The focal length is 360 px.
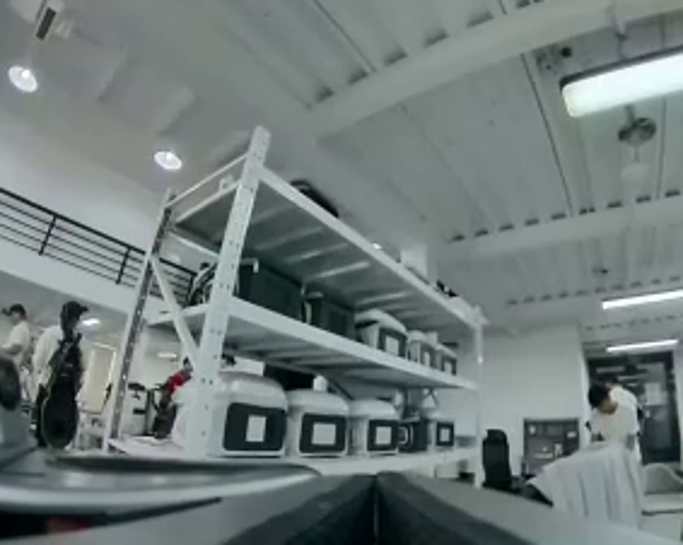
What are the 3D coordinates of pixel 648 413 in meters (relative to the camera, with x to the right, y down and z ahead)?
(4.738, 2.204, 4.316)

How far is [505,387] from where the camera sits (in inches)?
205.20

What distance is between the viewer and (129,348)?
120.5 cm

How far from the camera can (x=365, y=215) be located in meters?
2.742

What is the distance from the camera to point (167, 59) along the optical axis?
1.669 meters

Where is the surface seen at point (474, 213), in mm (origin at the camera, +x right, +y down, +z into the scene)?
(1136, -517, 2989)

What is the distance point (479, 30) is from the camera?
1455 millimetres

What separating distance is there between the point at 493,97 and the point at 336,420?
188.5 cm

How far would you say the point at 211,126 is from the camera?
3663 millimetres

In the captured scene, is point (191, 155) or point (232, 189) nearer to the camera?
point (232, 189)

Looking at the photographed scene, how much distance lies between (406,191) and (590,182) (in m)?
1.428

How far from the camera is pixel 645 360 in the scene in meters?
4.458

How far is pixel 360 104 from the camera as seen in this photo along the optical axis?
1.851m

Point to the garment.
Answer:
(594, 488)

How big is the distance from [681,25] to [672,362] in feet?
17.453

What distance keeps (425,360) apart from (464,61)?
1.575 metres

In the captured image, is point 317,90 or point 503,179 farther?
point 503,179

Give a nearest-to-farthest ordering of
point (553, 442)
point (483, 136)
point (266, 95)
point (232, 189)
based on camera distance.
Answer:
point (232, 189) → point (266, 95) → point (483, 136) → point (553, 442)
